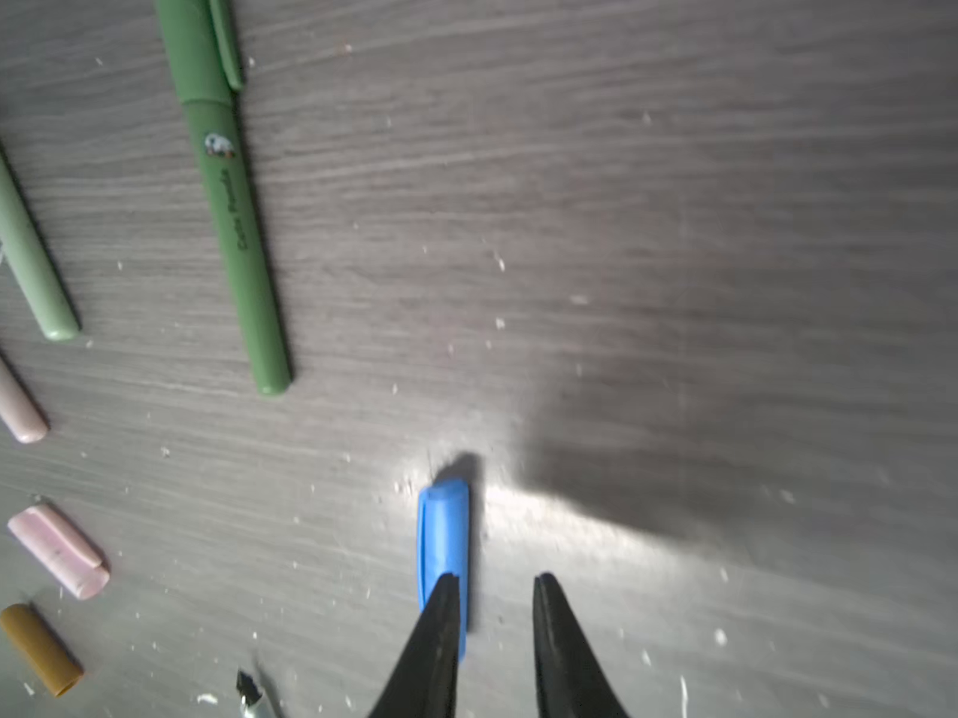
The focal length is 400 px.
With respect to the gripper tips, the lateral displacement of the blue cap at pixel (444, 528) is 0.6 in to the left.
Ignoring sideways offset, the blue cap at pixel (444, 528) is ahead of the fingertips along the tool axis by 0.8 in.
